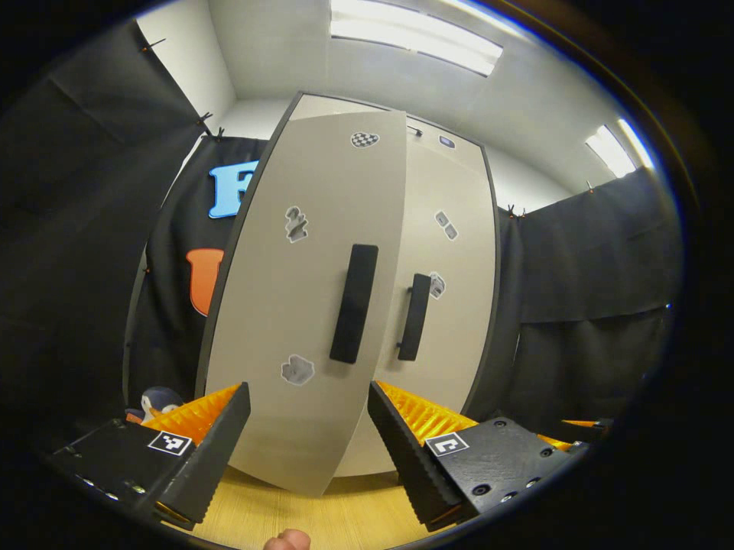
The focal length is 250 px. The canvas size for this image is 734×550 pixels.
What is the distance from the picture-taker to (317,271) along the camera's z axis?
29.4cm

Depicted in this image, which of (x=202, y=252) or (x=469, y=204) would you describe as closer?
(x=469, y=204)

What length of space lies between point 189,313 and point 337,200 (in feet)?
2.400

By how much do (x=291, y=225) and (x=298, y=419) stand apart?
0.943ft

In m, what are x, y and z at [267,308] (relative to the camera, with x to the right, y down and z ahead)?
(-0.121, 0.048, 0.279)

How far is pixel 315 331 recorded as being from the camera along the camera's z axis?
274mm

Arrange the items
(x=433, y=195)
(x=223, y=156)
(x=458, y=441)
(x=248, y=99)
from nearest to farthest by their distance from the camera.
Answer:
(x=458, y=441)
(x=433, y=195)
(x=223, y=156)
(x=248, y=99)

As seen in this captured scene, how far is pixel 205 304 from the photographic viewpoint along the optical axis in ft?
2.309

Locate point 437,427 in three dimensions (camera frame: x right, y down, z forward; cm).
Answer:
(3.7, 7.9, 9.1)

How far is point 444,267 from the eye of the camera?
38.1 cm

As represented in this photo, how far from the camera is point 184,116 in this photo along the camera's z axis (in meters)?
0.621

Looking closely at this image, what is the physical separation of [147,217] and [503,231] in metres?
1.668

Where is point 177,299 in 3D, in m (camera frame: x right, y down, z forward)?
(-0.658, 0.100, 0.668)

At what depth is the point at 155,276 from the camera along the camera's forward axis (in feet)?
2.080

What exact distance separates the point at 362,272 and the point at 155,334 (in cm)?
84.6

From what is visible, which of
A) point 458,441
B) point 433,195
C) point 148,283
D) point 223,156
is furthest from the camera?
point 223,156

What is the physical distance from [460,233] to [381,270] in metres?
0.215

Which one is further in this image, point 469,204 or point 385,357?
point 469,204

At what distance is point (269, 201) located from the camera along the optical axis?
1.035ft

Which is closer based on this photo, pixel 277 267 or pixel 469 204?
pixel 277 267

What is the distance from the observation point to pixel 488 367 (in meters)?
1.064

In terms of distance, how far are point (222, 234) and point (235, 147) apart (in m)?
0.581

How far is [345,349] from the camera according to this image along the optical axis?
0.850ft
